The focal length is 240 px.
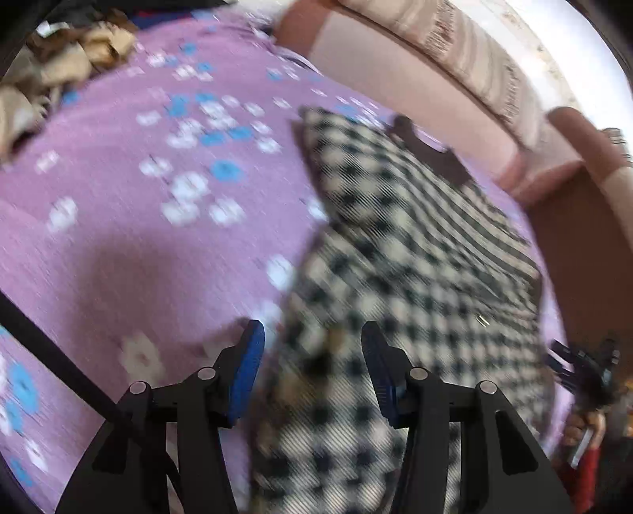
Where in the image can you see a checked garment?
[415,245]

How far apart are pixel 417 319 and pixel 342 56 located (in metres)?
0.53

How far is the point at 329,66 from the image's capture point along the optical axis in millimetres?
394

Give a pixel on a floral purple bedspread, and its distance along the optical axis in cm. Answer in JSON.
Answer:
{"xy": [139, 222], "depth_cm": 11.7}

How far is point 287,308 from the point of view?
0.13 meters

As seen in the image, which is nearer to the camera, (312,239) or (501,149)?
(312,239)

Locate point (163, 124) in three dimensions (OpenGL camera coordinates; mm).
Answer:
(-132, 123, -157)

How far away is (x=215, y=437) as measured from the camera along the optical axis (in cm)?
5.1

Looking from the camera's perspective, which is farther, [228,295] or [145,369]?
[228,295]

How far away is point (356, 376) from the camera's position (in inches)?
5.03

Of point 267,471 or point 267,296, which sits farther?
point 267,296

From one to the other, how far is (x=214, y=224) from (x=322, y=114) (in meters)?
0.15

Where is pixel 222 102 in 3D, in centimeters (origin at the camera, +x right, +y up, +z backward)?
(-9.7, 17.1, -20.3)

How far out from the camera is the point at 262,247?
0.482 ft

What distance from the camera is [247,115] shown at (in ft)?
0.68

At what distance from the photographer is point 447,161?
0.34 meters

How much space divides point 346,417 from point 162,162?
0.21 meters

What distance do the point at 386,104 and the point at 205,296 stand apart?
551mm

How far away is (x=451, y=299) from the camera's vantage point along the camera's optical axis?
19.8 cm
